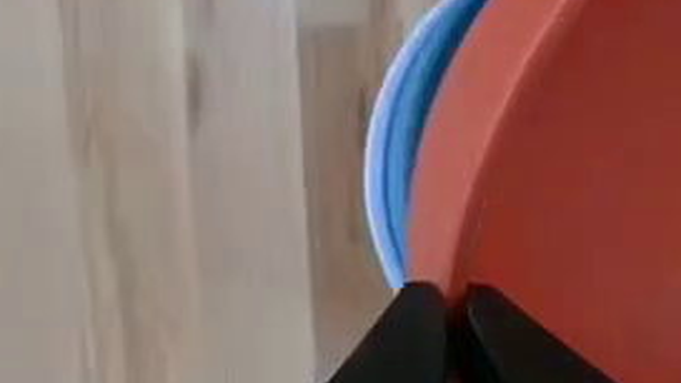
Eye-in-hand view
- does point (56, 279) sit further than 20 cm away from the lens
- Yes
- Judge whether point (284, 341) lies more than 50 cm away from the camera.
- No
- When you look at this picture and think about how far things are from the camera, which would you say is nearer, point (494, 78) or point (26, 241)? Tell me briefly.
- That would be point (494, 78).
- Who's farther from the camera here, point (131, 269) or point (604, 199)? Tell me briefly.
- Point (131, 269), it's more distant.
